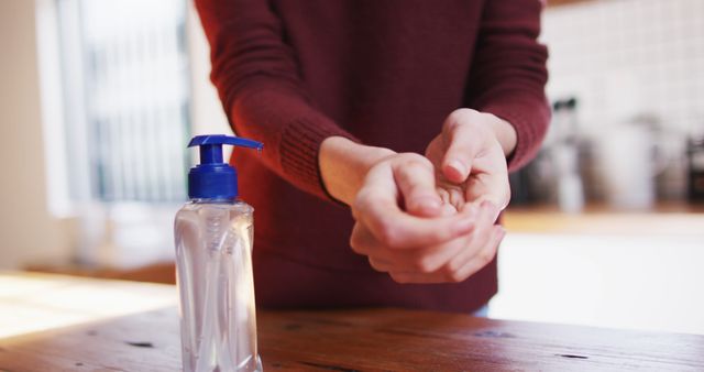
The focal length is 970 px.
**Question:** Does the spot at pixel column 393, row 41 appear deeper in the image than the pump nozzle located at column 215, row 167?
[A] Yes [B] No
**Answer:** A

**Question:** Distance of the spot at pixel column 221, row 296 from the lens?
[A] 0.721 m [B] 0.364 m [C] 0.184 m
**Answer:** A

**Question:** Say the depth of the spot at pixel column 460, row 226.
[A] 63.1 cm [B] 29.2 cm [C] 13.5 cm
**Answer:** A

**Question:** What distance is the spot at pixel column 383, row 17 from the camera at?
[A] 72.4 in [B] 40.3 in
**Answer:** B

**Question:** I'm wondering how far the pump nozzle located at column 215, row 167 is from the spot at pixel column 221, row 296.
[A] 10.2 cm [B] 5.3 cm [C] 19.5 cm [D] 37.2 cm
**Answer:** A

